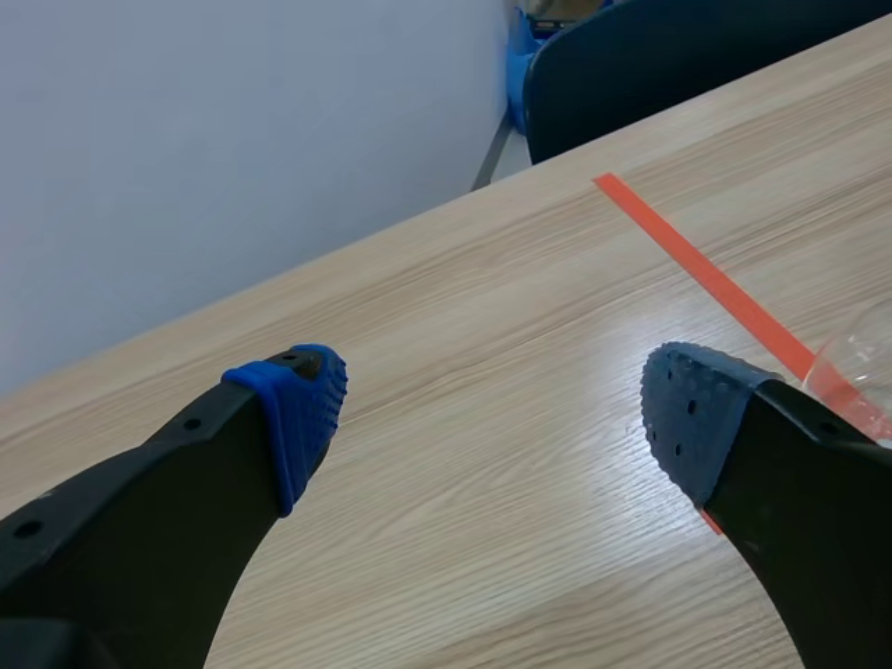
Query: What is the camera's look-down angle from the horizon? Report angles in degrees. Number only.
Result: 46
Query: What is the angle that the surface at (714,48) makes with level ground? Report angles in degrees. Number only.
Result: 47
